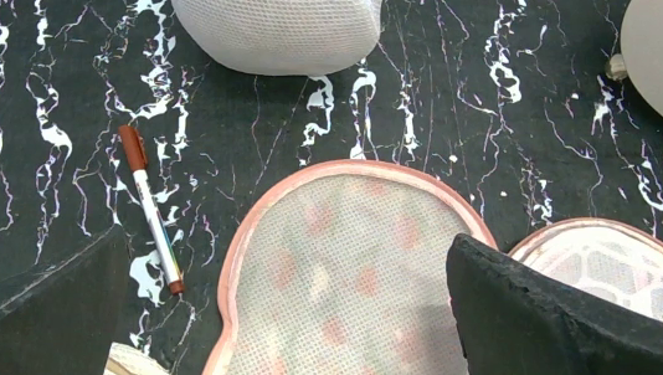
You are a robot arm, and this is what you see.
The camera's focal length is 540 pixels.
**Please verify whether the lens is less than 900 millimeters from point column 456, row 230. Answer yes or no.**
yes

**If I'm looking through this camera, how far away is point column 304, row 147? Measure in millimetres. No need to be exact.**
438

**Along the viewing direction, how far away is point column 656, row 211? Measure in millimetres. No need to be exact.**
455

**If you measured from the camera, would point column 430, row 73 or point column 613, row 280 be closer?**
point column 613, row 280

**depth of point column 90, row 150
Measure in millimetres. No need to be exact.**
412

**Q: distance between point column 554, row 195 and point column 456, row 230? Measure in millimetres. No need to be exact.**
94

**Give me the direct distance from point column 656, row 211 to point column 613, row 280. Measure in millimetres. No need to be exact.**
86

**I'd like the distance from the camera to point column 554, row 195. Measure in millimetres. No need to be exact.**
450

